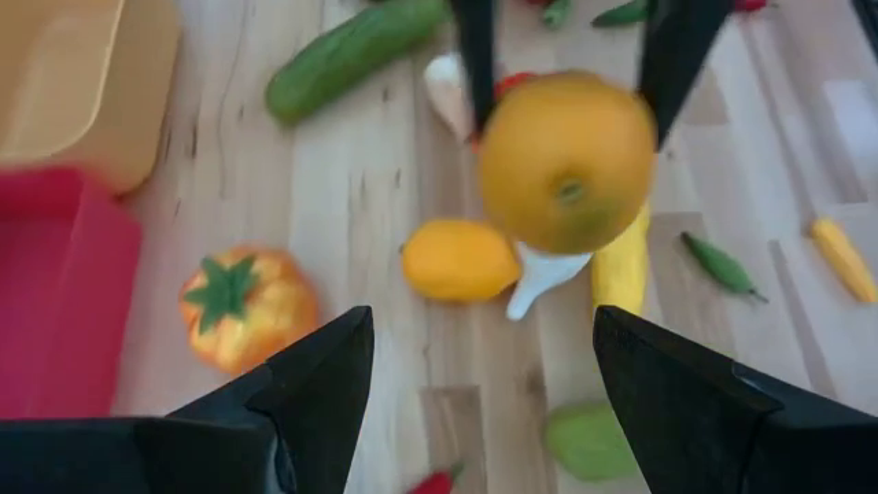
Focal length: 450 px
Measured along its longest side, the yellow fruit at <461, 266> is about 7.1 cm.
The physical width of the smooth round orange fruit at <568, 139> comes out to 4.7 cm.
A string stretched from the smooth round orange fruit at <568, 139> to the yellow fruit at <461, 266> would measure 16.1 cm.
The depth of the yellow fruit at <461, 266> is 26.9 cm.
